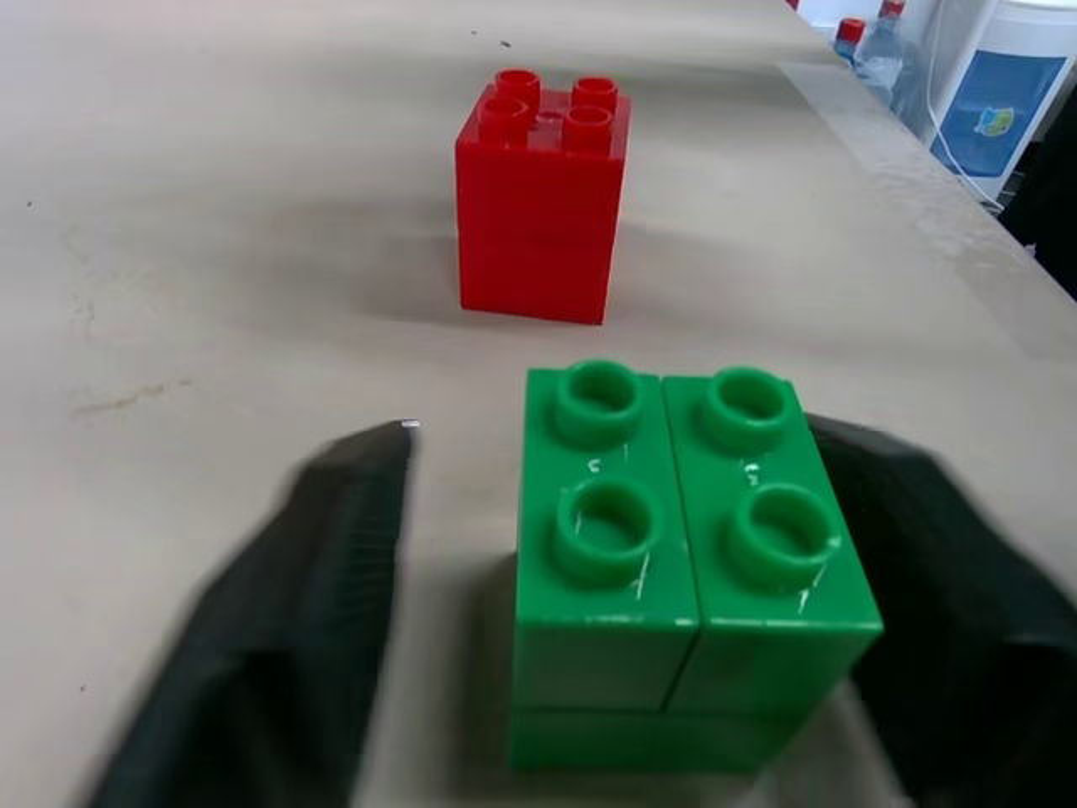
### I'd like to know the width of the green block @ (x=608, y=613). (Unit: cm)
Approximately 1.7 centimeters

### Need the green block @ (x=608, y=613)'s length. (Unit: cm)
Approximately 3.8 centimeters

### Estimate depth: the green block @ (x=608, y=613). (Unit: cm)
Approximately 6.0 centimeters

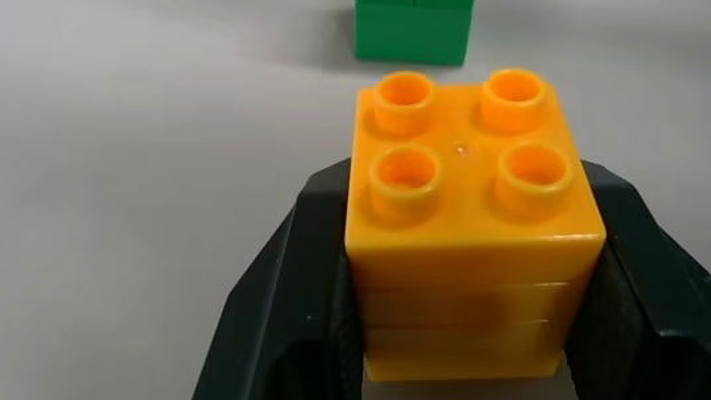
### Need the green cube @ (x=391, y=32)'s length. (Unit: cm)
Approximately 3.0 centimeters

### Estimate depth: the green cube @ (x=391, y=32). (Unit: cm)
Approximately 14.0 centimeters

